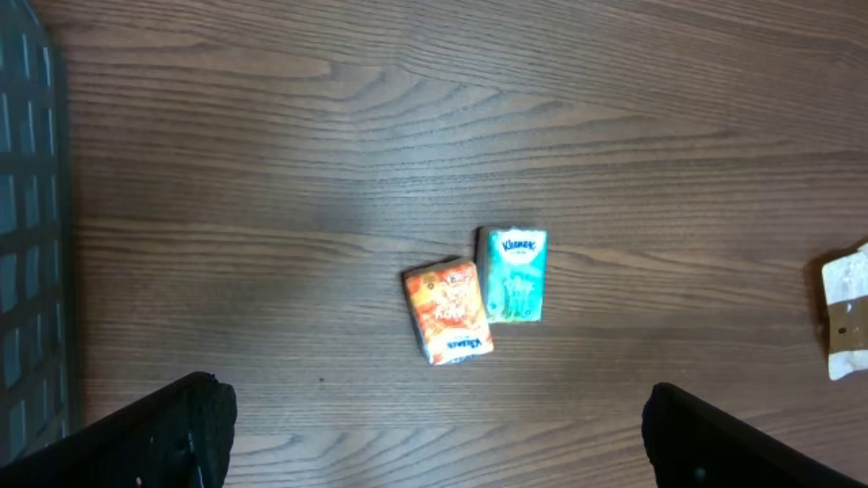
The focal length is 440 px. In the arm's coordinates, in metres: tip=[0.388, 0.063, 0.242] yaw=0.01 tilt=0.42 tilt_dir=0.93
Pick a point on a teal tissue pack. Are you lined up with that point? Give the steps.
Teal tissue pack: pixel (513, 248)
Where the gripper would land: (350, 249)
Gap right in the picture ≈ 0.120 m
Gap up in the picture ≈ 0.001 m
Picture right, in the arm's axes = (cos(yaw), sin(yaw)) = (cos(0.01), sin(0.01)) = (1.000, 0.010)
Picture up, in the arm's axes = (-sin(yaw), cos(yaw)) = (-0.010, 1.000)
Move = gap right × picture right + gap up × picture up = 0.120 × (1.000, 0.010) + 0.001 × (-0.010, 1.000) = (0.120, 0.002) m
Target = tip + move = (0.388, 0.063) + (0.120, 0.002) = (0.508, 0.065) m
Length of the move = √(0.120² + 0.002²) = 0.120 m
Lined up (within 0.02 m)? 0.120 ≥ 0.02, so no
